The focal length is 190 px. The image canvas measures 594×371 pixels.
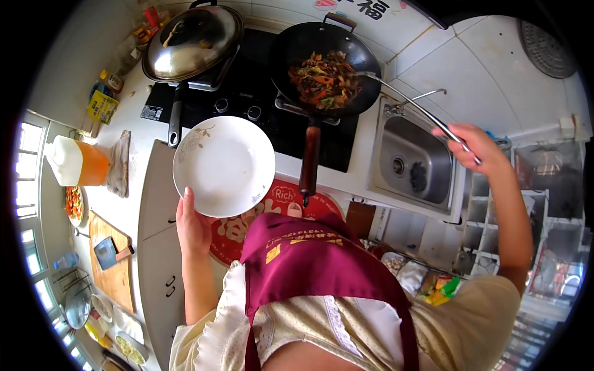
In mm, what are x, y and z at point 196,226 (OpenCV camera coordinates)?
(-194, 74, 284)

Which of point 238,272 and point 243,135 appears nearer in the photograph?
point 238,272

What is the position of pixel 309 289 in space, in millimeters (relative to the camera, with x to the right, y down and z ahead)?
(1, 144, 233)

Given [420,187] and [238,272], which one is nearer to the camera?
[238,272]

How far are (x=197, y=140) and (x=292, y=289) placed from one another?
32.7cm

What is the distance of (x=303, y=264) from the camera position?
0.245 metres

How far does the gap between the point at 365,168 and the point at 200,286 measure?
57.1 centimetres

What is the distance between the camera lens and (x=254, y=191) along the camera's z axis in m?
0.350

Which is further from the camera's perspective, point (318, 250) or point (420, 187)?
point (420, 187)

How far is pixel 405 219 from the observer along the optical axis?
58.02 inches

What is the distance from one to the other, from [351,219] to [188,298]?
4.206 ft

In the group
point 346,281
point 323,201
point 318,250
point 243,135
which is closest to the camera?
point 346,281

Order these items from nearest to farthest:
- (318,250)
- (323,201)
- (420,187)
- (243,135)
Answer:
(318,250) → (243,135) → (420,187) → (323,201)

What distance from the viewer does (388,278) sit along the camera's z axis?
0.773 feet

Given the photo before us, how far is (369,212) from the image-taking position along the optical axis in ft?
4.843

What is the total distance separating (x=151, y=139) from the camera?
447 millimetres

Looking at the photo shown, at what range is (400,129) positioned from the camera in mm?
964

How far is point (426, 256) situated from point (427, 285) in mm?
388

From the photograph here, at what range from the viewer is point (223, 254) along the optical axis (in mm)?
1223

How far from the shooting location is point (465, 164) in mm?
244

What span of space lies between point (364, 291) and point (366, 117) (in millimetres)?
574

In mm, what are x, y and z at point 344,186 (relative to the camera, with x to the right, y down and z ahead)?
(115, 8, 594)

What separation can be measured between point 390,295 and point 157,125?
730mm
